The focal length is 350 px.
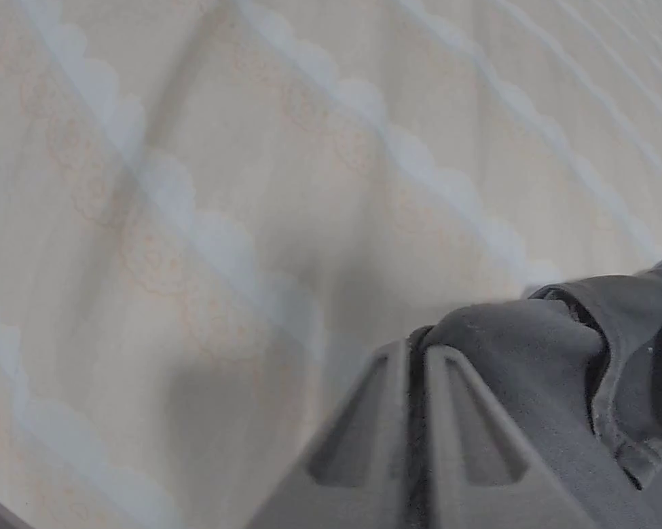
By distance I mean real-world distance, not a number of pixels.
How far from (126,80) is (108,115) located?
0.016 meters

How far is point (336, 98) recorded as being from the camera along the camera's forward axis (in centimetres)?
13.1

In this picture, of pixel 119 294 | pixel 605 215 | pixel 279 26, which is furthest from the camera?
pixel 605 215

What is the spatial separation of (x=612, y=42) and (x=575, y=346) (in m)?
0.280

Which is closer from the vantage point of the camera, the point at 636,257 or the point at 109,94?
the point at 109,94

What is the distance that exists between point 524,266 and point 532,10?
19.5 cm

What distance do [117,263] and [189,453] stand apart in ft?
0.192

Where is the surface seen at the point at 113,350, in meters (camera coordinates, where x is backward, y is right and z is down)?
(-0.101, -0.064, 0.028)

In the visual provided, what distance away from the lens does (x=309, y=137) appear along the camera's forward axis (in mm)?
126

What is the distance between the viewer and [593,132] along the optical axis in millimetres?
163

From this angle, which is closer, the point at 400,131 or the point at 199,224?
the point at 199,224

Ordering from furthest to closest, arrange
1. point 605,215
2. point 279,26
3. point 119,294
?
point 605,215
point 279,26
point 119,294

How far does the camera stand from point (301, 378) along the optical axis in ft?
0.366

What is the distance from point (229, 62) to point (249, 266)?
7.9cm

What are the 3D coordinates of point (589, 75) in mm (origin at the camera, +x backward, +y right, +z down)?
(-175, 177, -124)

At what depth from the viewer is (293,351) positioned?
0.369 feet

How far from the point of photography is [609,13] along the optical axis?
0.212 m

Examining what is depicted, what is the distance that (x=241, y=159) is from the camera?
0.391ft

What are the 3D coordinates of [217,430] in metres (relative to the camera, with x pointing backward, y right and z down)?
(-0.104, -0.034, 0.049)

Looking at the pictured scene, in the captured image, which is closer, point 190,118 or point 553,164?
point 190,118

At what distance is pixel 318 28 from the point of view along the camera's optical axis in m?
0.136

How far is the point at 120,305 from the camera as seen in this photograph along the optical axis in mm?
104

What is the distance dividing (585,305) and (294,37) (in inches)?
6.35
